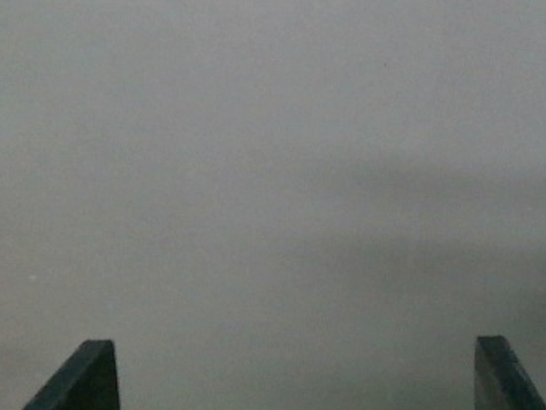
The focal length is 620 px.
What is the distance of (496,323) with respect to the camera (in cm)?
62.4

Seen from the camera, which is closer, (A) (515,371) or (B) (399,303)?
(A) (515,371)

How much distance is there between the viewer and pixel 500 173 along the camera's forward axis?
573mm

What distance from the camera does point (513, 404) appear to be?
11.8 cm

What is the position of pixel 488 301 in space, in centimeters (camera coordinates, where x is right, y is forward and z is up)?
(22.0, 61.7, -9.8)

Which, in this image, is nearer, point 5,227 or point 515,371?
point 515,371

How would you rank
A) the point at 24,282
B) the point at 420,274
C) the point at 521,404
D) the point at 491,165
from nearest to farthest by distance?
the point at 521,404 < the point at 491,165 < the point at 420,274 < the point at 24,282

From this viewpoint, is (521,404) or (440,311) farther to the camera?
(440,311)

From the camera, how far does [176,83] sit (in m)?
0.578

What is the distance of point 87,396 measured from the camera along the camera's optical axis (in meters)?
0.143

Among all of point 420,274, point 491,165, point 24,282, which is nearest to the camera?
point 491,165

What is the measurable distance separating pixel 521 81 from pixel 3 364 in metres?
0.603

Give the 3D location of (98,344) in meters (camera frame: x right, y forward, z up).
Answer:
(-0.043, 0.162, -0.034)

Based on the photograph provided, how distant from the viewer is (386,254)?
0.611 metres

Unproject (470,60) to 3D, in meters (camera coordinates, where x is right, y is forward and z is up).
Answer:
(0.183, 0.542, 0.133)

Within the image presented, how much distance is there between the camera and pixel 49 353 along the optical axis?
685 mm

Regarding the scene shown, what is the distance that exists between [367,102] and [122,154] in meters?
0.241

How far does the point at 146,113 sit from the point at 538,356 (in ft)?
1.541

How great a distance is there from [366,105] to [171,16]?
0.197 metres

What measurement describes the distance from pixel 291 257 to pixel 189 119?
16.9cm

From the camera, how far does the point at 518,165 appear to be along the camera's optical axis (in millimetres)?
569

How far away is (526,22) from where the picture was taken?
52.6cm

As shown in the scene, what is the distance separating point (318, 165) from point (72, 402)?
470 mm
